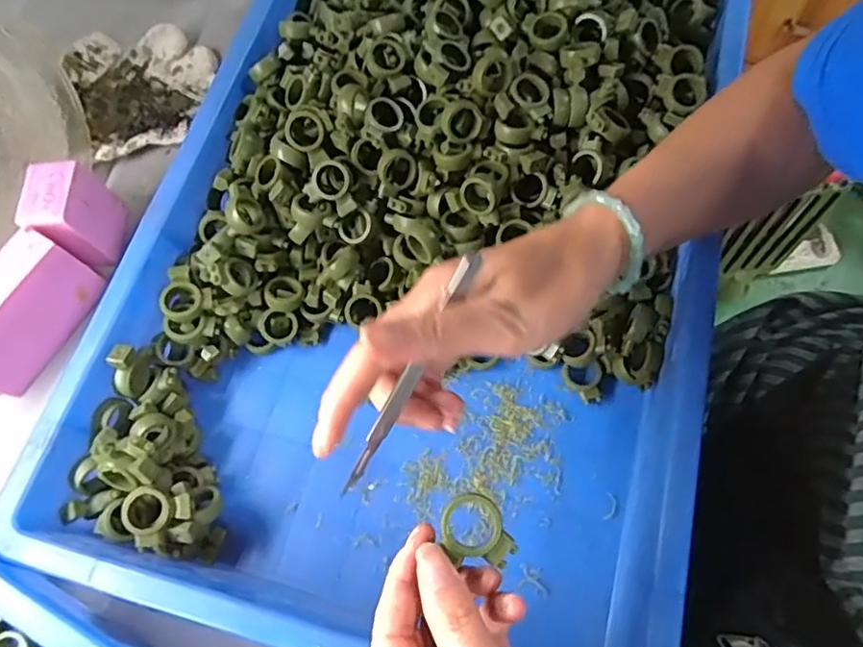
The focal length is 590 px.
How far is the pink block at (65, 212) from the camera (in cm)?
45.5
